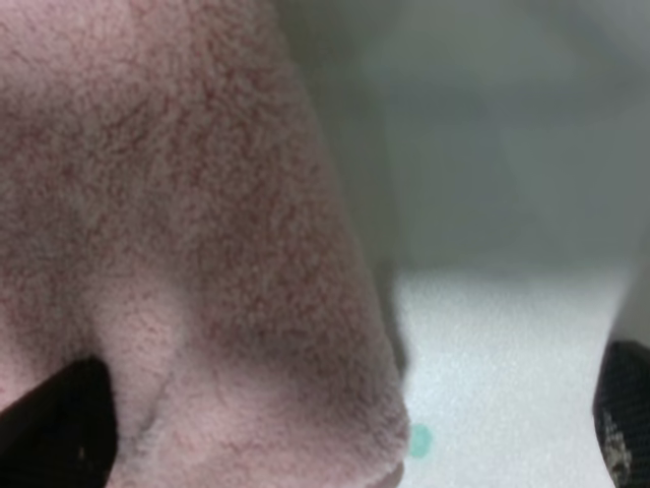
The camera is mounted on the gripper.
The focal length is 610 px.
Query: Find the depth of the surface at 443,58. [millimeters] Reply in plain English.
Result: Approximately 104 millimeters.
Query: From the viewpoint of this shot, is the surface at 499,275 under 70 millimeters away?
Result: Nope.
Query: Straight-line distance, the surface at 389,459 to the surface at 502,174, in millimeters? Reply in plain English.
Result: Around 56 millimeters.
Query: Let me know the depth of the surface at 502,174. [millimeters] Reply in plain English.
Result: The surface at 502,174 sits about 112 millimeters away.
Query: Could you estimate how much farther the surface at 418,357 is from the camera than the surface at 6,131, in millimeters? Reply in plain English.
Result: That's about 27 millimeters.
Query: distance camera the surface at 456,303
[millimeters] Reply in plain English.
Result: It's about 124 millimeters away.
